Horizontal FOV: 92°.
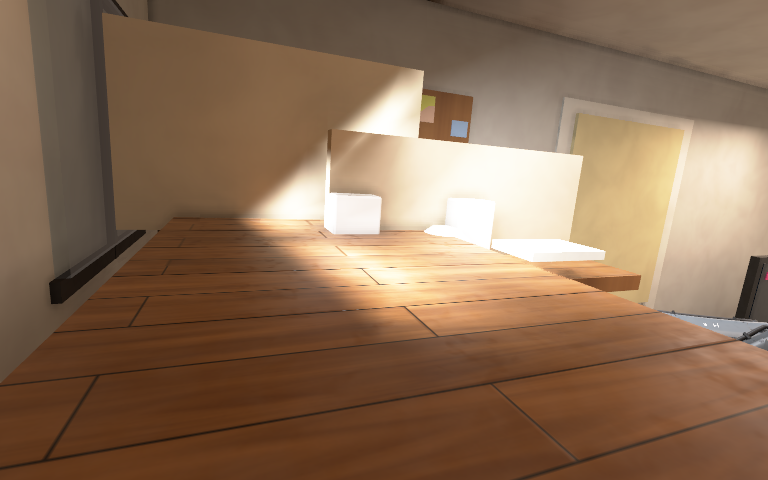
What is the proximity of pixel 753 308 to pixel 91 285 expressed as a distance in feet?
13.954

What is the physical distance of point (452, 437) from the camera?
0.277 meters

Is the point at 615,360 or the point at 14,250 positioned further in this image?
the point at 14,250

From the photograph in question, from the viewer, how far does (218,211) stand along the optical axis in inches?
46.56

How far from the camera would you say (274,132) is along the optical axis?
119.5 centimetres

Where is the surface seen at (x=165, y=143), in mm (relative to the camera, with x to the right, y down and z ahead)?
(-639, -282, 1095)

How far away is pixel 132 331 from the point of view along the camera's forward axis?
40.3 cm

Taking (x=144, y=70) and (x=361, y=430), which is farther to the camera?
(x=144, y=70)

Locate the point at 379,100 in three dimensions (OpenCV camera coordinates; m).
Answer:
(-0.016, -0.483, 1.296)

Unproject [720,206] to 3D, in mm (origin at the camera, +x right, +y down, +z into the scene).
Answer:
(3313, -330, 3686)

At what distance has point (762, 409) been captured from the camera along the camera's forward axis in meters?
0.342

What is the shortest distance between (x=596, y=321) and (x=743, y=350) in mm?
163

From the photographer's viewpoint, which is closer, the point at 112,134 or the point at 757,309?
the point at 112,134

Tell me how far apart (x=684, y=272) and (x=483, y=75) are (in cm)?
296.4

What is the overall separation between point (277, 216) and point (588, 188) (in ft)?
8.565

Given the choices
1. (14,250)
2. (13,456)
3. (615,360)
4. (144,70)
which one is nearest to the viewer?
(13,456)

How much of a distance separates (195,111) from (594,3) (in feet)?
7.358

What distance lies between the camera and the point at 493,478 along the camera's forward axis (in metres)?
0.242

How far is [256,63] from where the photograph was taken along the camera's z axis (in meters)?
1.138

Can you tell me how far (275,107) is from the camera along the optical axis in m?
1.181

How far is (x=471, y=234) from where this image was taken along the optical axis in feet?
3.987

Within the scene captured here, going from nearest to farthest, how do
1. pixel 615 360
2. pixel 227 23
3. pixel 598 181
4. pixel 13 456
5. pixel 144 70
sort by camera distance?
1. pixel 13 456
2. pixel 615 360
3. pixel 144 70
4. pixel 227 23
5. pixel 598 181

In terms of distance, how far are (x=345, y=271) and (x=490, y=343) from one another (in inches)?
12.81
